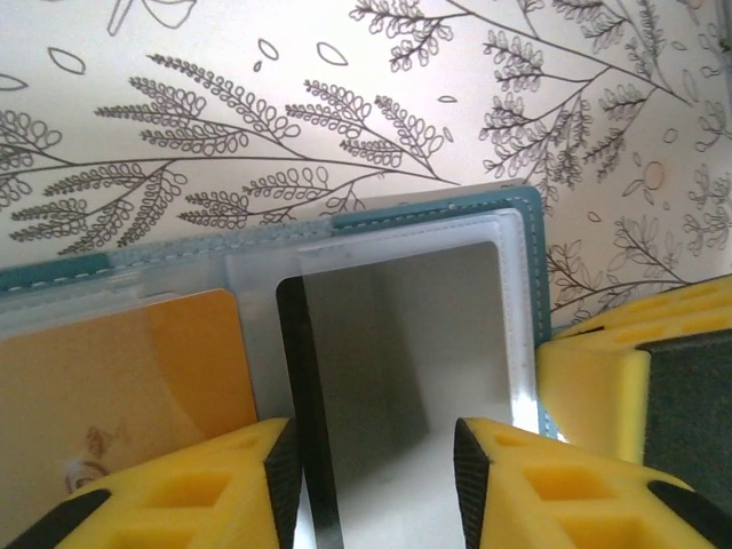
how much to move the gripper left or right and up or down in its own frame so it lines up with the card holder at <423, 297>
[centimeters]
1.0 cm to the right and 2.5 cm up
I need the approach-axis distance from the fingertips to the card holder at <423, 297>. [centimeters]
1.6 cm
